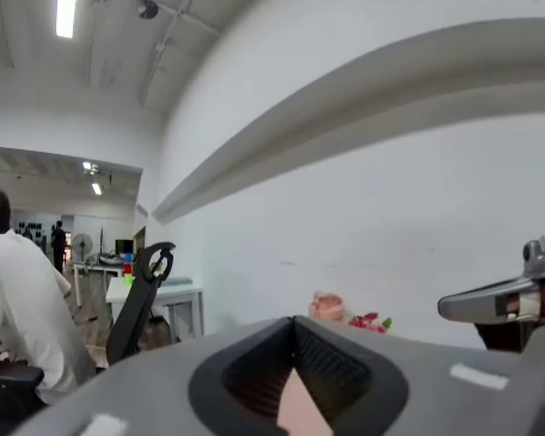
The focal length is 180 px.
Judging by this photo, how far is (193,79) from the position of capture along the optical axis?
1597 mm

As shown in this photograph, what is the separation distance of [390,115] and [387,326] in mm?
547

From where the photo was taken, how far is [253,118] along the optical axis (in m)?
0.599

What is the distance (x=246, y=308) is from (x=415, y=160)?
855 mm

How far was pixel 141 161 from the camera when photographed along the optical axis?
7.330 ft

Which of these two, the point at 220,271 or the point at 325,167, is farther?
the point at 220,271

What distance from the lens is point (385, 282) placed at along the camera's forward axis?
0.387 m

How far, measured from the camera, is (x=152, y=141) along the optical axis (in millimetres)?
2351

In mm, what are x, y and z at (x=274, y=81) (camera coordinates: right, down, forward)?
(1, -476, 546)

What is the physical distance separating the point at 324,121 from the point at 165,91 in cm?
265.0

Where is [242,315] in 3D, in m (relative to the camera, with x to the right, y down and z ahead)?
(-0.154, 0.477, 0.798)

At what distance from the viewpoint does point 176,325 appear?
155.4 cm

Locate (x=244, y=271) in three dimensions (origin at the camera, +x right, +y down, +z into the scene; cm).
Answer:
(-13.4, 25.2, 81.3)

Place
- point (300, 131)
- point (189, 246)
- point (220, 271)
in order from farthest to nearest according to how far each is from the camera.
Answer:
point (189, 246) > point (220, 271) > point (300, 131)

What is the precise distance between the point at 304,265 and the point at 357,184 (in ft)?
1.016

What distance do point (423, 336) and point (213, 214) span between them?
44.79 inches

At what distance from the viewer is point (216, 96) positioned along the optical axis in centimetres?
93.1

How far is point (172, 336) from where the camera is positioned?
1526mm

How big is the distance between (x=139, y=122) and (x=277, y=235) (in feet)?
9.726

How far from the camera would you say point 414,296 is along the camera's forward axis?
0.330 m

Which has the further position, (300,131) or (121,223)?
(121,223)

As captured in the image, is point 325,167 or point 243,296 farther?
point 243,296

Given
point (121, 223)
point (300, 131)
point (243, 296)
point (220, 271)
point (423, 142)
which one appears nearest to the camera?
point (423, 142)
